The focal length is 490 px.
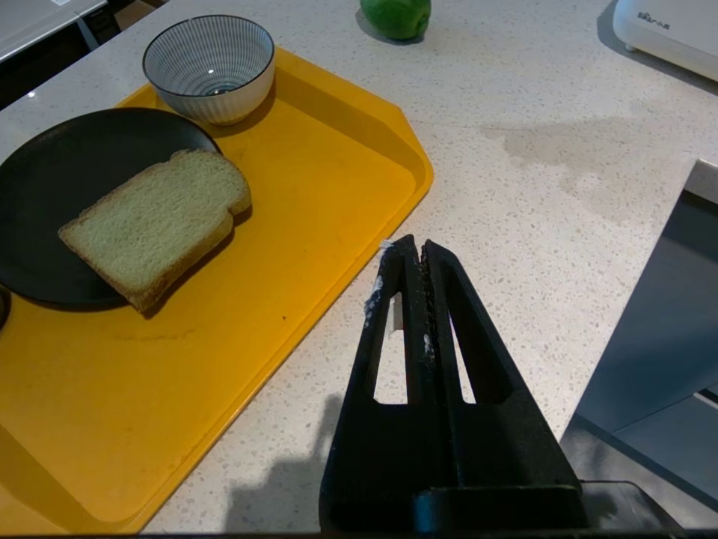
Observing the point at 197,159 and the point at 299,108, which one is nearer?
the point at 197,159

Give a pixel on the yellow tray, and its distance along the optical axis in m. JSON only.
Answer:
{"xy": [314, 224], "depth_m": 0.420}

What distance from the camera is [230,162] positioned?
0.411 meters

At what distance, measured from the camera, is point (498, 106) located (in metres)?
0.494

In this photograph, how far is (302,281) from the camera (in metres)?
0.392

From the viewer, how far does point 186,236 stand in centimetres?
37.2

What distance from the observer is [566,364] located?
35.5 centimetres

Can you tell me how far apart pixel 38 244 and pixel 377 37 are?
39.9 centimetres

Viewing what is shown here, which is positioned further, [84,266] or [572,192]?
[572,192]

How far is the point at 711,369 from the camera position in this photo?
2.268 ft

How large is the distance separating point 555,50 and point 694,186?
0.208m

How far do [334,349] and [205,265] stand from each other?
0.129 m

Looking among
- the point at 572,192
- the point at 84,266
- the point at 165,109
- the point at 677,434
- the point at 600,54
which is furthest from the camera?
the point at 677,434

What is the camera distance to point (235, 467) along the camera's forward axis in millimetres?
323

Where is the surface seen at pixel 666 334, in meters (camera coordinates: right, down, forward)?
(0.445, 0.093, 0.693)

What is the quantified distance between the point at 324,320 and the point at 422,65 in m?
0.314

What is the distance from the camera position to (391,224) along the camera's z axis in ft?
1.355

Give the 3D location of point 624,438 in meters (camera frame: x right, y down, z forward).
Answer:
(0.562, 0.357, 1.015)
